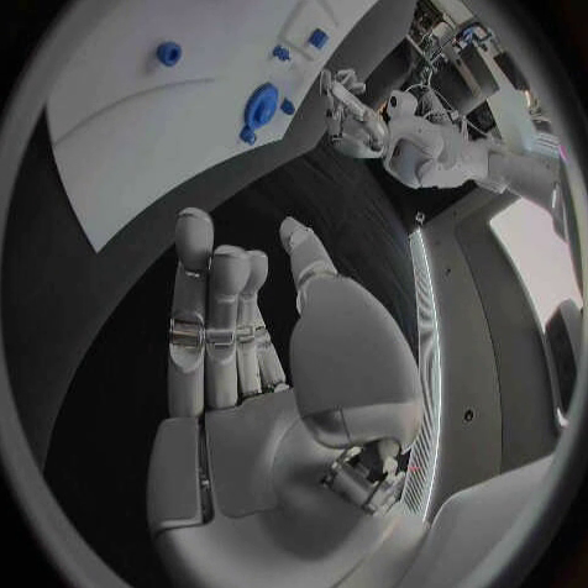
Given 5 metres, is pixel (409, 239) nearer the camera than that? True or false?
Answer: true
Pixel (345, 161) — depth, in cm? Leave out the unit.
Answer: 173.2
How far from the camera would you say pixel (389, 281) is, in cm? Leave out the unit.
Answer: 139.2
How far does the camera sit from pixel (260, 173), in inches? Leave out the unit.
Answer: 15.3
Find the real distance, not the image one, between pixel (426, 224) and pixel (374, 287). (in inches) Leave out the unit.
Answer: 88.7
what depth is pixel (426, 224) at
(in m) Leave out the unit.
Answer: 2.307
